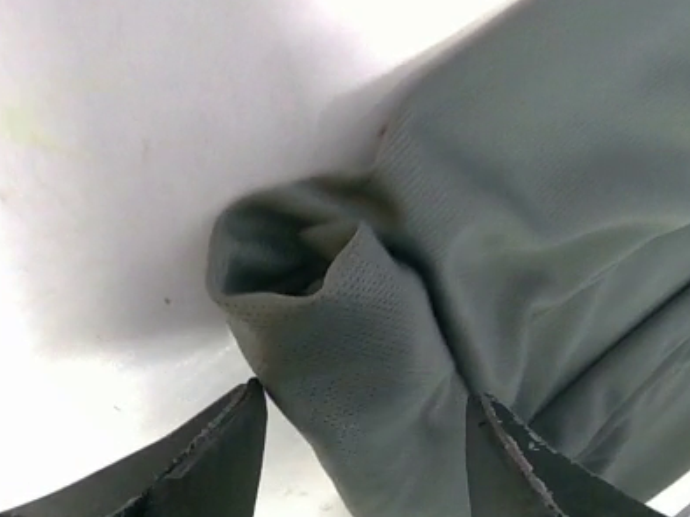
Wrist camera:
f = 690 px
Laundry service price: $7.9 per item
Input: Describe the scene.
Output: A grey-green piece of fabric with a fine mesh texture lies bunched up on a white surface. Two dark gripper fingers reach in from the bottom edge. The white surface has a few small specks and faint marks.
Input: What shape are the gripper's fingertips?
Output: Tapered and pointed
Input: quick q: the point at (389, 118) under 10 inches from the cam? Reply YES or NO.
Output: YES
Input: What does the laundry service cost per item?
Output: The laundry service costs $7.9 per item.
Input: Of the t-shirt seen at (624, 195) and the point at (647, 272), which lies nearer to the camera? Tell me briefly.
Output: The t-shirt seen at (624, 195) is in front.
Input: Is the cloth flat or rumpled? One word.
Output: Rumpled
